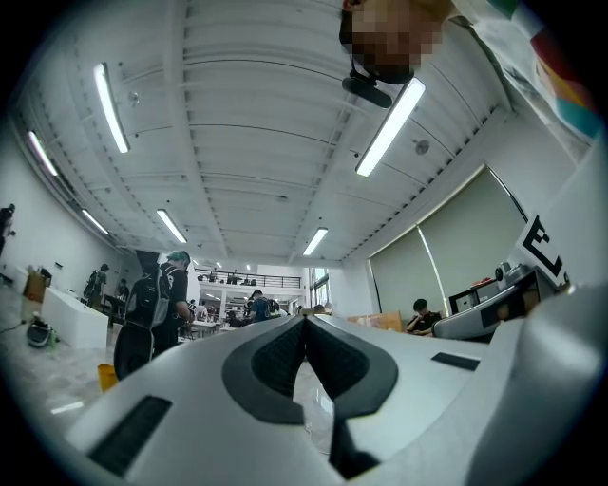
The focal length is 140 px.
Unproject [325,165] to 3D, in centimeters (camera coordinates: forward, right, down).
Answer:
(181.9, 31.4, -110.4)

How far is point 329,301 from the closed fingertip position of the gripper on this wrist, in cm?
520.9

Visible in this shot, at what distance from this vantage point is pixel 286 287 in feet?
16.192

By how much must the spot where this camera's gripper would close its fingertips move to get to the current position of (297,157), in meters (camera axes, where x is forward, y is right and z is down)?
(1.589, -0.071, -1.208)

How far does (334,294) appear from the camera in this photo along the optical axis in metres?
4.964

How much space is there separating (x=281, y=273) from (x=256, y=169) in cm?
392.4

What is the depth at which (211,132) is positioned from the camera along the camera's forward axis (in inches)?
50.04

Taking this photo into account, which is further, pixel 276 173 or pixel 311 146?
pixel 276 173

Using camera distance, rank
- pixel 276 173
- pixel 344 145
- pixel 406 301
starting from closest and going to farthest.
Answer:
pixel 344 145
pixel 276 173
pixel 406 301

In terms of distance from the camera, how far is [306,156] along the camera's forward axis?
1.691m

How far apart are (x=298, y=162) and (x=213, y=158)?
1.176 metres

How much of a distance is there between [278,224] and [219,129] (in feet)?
6.601

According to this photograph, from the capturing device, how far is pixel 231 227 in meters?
2.997

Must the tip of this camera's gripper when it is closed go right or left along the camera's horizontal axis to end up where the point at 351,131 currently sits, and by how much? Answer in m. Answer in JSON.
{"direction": "right", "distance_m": 0.532}

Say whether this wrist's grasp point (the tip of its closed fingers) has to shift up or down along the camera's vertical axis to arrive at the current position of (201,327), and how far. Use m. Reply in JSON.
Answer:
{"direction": "down", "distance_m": 2.003}

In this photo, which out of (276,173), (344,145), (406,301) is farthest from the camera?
(406,301)

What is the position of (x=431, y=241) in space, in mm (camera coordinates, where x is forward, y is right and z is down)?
(2275, 2553, -74)

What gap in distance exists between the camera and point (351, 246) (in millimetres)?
3978

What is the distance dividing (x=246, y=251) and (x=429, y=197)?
4.554 meters

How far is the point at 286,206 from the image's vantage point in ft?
8.273

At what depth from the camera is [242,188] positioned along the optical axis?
2097 millimetres

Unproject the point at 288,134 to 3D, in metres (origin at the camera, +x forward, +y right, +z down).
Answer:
(1.422, -0.167, -1.297)

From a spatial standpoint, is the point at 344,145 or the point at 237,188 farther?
the point at 237,188

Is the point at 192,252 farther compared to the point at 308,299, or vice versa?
the point at 308,299

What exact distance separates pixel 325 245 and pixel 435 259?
2605mm

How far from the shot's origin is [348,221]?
2.958m

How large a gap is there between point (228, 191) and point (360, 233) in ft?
9.879
